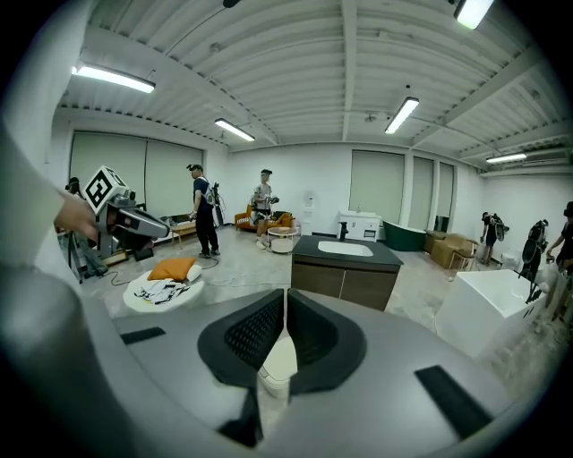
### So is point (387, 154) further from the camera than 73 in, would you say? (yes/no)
yes

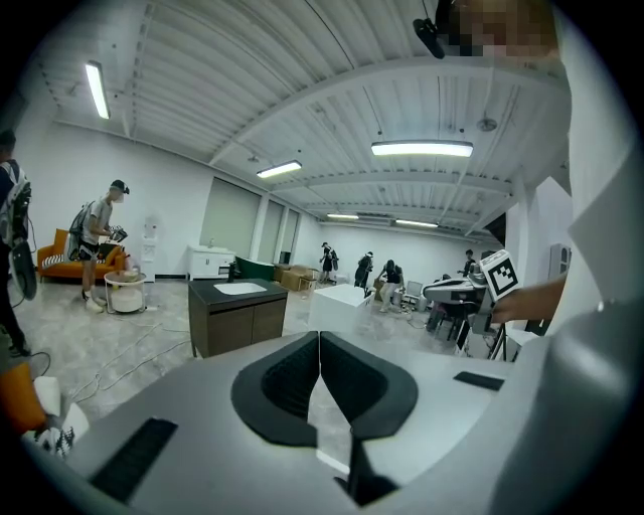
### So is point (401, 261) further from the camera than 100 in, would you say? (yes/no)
yes

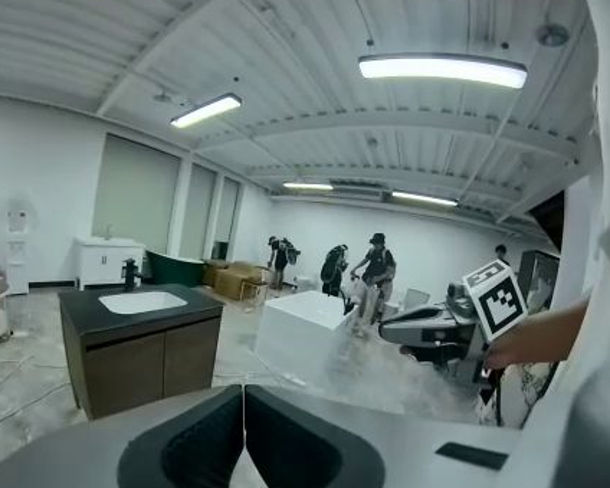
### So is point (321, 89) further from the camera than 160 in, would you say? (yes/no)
no

